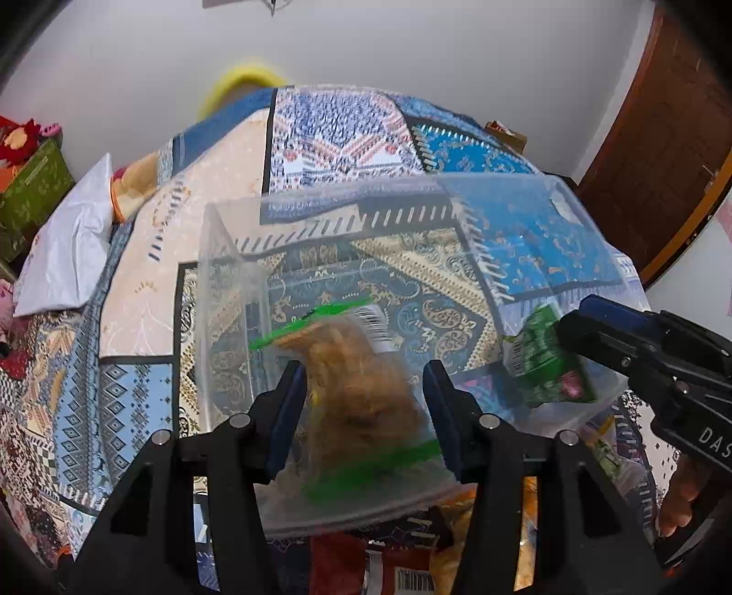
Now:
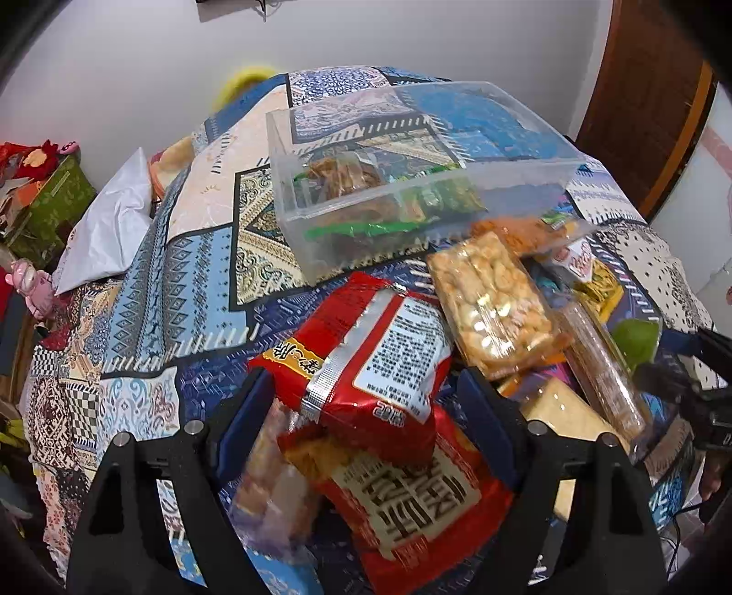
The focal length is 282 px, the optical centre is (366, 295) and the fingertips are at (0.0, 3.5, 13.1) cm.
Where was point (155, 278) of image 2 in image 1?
[93, 399]
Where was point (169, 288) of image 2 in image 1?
[108, 434]
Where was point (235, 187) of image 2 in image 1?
[176, 293]
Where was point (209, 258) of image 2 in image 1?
[147, 413]
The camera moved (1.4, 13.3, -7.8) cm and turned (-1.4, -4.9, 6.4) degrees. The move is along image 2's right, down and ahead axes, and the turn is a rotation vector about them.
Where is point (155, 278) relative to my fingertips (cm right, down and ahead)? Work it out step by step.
Match in image 1: (93, 399)
Lens distortion: too large to triangulate
Depth ≈ 24.3 cm
Right of the camera ≈ -23.0 cm
Down from the camera ≈ -1.9 cm
From the fingertips = (right, down, depth) − fingertips = (-23.0, -1.9, 24.3) − (0.0, 3.5, 13.1) = (-23.0, -5.4, 11.2) cm
Between the fingers? no
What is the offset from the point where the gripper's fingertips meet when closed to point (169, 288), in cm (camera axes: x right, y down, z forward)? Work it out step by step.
Match in image 1: (108, 434)
Lens distortion: too large to triangulate
Depth ≈ 22.4 cm
Right of the camera ≈ -19.0 cm
Down from the camera ≈ -0.7 cm
From the fingertips = (right, down, depth) − fingertips = (-19.0, -0.7, 22.4) − (0.0, 3.5, 13.1) = (-19.0, -4.2, 9.3) cm
Between the fingers? no
